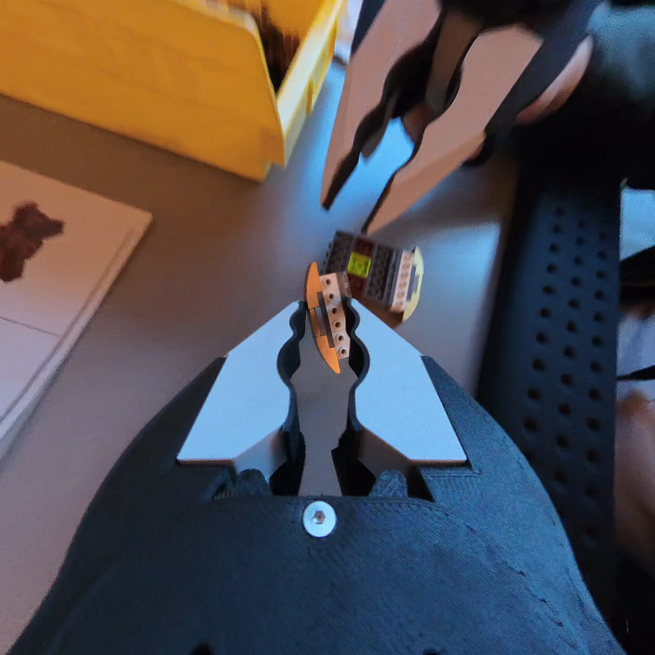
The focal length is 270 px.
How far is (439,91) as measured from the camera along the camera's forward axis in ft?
0.52

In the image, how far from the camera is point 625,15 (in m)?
0.22

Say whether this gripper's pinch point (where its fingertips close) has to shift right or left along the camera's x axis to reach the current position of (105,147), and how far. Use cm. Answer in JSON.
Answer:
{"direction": "left", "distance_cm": 16.5}

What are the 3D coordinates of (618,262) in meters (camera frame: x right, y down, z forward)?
(0.254, -0.056, 0.240)

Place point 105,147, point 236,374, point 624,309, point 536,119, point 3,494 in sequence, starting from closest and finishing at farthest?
point 236,374 < point 3,494 < point 105,147 < point 536,119 < point 624,309

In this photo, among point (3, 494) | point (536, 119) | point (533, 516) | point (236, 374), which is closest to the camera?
point (533, 516)

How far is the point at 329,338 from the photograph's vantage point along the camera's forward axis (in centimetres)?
15.2

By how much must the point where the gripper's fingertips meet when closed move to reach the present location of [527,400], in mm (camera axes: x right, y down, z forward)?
(136, 63, 32)

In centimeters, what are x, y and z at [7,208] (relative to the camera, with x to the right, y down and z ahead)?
(-20.9, -7.8, 17.9)

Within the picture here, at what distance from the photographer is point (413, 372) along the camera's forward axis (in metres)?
0.09

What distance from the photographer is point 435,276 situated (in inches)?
8.95

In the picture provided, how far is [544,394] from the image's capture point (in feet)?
0.62

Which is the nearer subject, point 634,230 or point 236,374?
point 236,374

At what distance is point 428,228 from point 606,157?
219mm

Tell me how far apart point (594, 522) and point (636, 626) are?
6.8cm

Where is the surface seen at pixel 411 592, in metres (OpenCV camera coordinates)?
(0.013, 0.040, 0.042)

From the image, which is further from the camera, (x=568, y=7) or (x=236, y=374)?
(x=568, y=7)

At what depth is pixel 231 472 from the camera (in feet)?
0.21

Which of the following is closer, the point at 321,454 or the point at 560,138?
the point at 321,454

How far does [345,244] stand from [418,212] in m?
0.09

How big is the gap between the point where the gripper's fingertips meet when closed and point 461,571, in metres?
0.12

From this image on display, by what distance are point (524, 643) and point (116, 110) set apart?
30.0 centimetres

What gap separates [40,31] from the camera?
15.0cm

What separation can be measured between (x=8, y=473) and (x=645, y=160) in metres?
0.56

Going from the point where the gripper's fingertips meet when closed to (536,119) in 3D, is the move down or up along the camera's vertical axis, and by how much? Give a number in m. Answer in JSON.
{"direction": "up", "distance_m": 0.182}

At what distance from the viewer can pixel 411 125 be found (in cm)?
19.0
